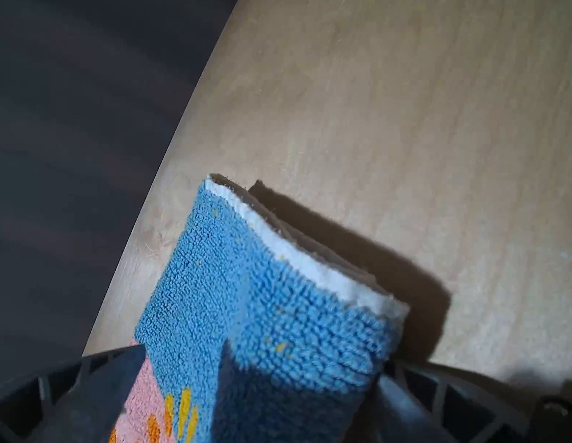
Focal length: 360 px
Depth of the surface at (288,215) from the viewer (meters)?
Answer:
Roughly 0.175 m from the viewpoint.
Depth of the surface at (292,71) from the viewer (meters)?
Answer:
Roughly 0.224 m from the viewpoint.
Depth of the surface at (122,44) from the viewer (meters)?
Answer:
Roughly 0.744 m from the viewpoint.
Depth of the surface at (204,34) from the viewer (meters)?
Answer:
Roughly 0.830 m from the viewpoint.
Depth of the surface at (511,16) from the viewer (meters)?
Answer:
Roughly 0.118 m from the viewpoint.
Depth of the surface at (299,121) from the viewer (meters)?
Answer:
Roughly 0.198 m from the viewpoint.
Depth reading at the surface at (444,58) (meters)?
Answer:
The depth is 0.136 m.
